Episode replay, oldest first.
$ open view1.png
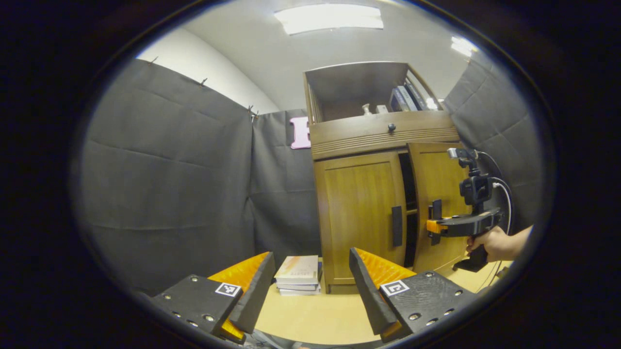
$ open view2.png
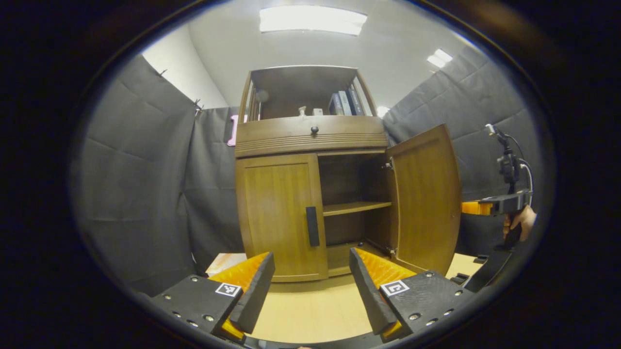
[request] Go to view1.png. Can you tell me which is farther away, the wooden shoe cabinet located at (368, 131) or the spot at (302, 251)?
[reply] The spot at (302, 251)
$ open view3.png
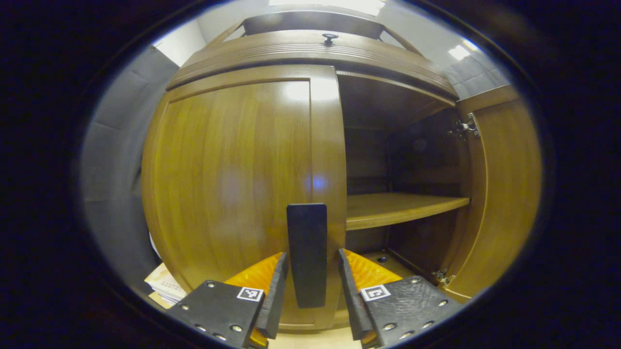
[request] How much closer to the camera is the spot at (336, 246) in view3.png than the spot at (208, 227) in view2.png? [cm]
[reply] 77.1 centimeters
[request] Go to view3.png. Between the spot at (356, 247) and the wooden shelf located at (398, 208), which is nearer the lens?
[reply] The wooden shelf located at (398, 208)
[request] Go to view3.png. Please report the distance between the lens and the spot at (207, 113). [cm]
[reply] 15.0 centimeters
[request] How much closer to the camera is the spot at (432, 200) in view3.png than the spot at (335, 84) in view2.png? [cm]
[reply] 57.1 centimeters
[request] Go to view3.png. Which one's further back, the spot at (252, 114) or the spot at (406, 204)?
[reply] The spot at (406, 204)
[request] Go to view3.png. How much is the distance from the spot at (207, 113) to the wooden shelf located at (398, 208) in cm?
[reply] 31.9 centimeters
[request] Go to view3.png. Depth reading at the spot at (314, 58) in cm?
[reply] 17.2 centimeters
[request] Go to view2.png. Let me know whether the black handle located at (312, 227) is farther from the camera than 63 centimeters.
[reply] No
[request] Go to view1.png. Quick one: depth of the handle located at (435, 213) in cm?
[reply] 30.5 centimeters
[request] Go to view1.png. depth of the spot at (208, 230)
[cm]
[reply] 77.6 centimeters
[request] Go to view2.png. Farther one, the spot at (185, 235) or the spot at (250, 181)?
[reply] The spot at (185, 235)
